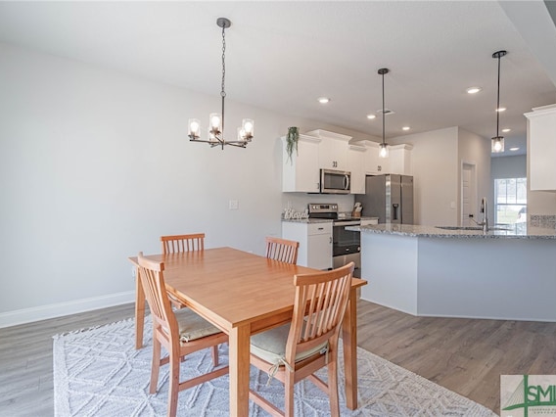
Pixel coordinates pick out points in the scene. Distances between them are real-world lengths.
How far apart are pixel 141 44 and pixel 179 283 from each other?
2.28m

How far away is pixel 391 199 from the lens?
5.38 metres

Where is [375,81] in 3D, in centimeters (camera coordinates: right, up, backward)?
(113, 147, -351)

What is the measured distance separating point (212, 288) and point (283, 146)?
136 inches

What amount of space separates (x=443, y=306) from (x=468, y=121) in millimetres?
3613

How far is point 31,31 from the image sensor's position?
2666 millimetres

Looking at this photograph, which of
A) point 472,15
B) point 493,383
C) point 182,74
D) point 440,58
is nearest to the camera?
point 493,383

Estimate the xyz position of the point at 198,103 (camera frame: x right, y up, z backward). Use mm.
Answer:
(-1012, 1343, -3946)

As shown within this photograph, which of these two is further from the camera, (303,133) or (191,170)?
(303,133)

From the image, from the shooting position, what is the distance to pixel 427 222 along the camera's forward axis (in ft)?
19.5

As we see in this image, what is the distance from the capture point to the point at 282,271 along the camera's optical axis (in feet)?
6.73

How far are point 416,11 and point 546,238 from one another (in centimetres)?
217

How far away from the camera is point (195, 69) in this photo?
3.32m

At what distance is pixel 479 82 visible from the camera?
11.3 feet

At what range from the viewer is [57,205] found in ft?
10.2

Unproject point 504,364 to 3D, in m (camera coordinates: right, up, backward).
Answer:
(1.60, -1.10, -2.12)

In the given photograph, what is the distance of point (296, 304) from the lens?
1328 millimetres

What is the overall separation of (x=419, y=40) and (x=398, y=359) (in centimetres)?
260

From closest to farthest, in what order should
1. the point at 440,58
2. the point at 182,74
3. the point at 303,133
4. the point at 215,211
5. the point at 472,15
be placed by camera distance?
the point at 472,15 → the point at 440,58 → the point at 182,74 → the point at 215,211 → the point at 303,133

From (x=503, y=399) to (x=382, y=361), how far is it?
72 centimetres

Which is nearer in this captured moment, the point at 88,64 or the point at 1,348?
the point at 1,348

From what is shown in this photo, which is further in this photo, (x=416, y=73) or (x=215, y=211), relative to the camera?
(x=215, y=211)

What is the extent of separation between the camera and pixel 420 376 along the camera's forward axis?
2.00 meters
